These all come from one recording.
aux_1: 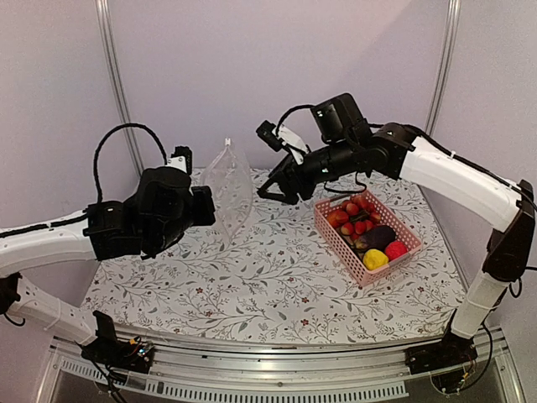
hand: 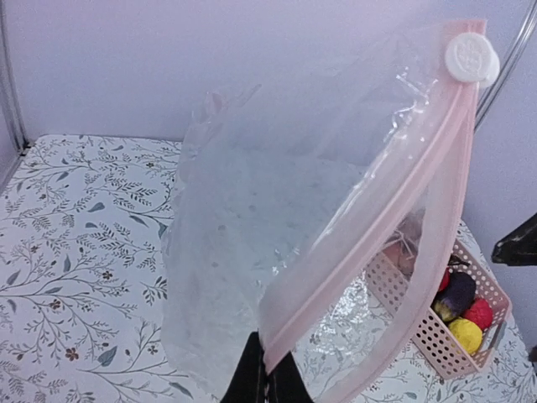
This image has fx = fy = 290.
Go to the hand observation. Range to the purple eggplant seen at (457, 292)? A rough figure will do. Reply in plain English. 0.40 m from the camera.
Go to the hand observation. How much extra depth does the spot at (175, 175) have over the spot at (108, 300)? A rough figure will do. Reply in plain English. About 0.20 m.
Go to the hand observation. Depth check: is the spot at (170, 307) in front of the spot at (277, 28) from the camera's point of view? yes
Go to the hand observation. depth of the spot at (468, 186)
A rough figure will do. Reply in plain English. Roughly 0.72 m.
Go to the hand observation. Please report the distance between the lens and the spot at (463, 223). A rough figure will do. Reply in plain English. Roughly 0.67 m.
